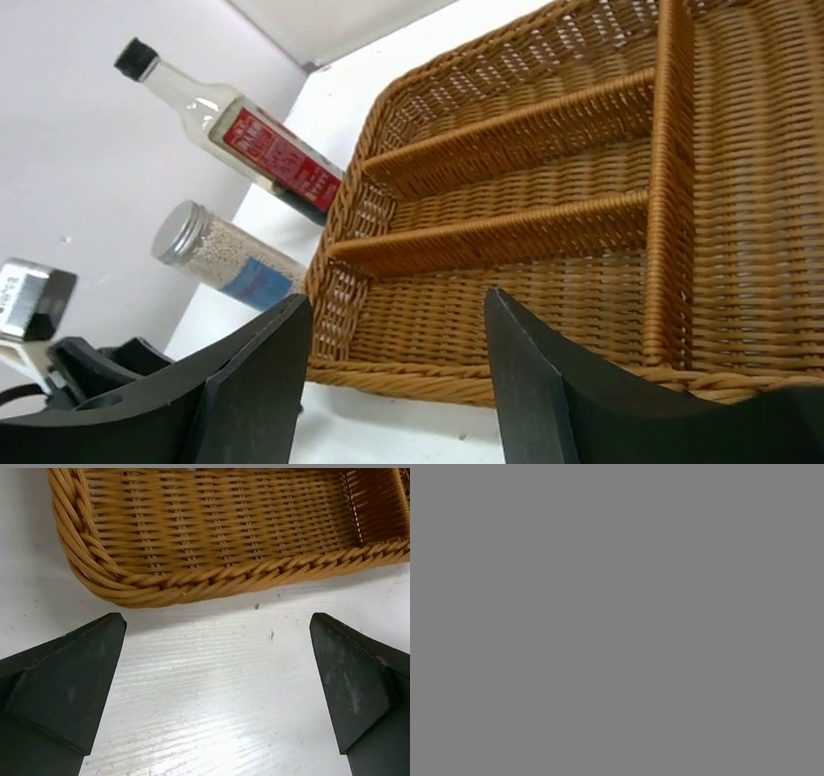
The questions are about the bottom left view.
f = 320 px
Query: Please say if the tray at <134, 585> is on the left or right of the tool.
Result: left
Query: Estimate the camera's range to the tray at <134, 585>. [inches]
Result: roughly 5.8 inches
